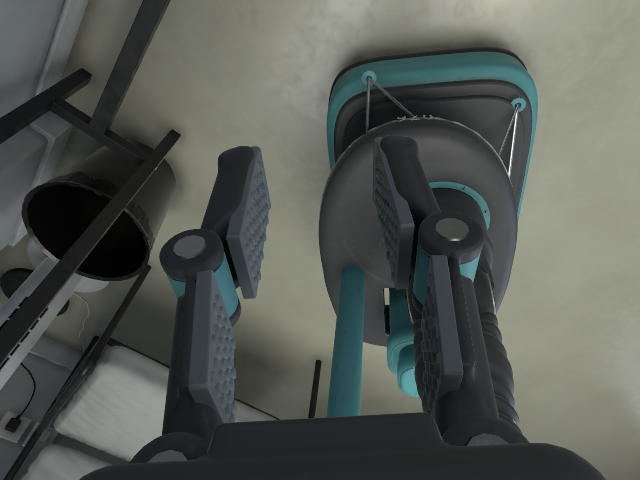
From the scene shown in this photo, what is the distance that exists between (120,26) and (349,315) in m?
0.788

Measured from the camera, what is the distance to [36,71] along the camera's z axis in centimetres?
92.2

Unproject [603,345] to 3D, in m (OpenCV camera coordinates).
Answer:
(0.922, 0.343, 1.414)

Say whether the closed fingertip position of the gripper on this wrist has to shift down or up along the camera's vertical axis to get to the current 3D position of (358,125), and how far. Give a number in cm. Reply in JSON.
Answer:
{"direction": "up", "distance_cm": 20.7}

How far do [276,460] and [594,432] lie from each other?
2.146 metres

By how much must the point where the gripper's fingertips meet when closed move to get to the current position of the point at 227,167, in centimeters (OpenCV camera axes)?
(-2.8, -0.9, -0.6)

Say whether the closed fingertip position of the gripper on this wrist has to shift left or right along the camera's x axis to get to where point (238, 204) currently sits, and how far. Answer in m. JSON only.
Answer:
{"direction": "left", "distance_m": 0.022}

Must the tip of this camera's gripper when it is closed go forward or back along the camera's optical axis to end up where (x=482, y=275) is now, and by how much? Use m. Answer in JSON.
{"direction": "forward", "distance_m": 0.454}

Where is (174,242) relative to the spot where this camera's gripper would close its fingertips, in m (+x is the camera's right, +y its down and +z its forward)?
(-0.035, 0.014, -0.031)

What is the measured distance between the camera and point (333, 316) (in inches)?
57.72

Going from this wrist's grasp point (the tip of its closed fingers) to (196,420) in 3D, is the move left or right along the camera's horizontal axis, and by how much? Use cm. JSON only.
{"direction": "left", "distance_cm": 2.3}

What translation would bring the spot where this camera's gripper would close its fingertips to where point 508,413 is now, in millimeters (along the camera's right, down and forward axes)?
(193, 191, 310)

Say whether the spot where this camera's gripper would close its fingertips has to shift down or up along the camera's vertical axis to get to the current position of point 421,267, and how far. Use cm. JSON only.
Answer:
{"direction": "down", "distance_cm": 2.0}

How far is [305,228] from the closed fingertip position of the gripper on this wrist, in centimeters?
110.5

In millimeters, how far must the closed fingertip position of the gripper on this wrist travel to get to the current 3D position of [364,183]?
606

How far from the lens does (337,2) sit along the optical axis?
2.846 feet

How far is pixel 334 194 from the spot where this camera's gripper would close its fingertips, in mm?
624

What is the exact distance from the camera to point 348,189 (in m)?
0.743

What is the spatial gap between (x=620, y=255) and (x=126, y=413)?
142.4cm

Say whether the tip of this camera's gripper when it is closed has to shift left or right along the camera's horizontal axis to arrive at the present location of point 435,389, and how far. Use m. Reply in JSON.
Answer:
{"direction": "right", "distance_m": 0.022}
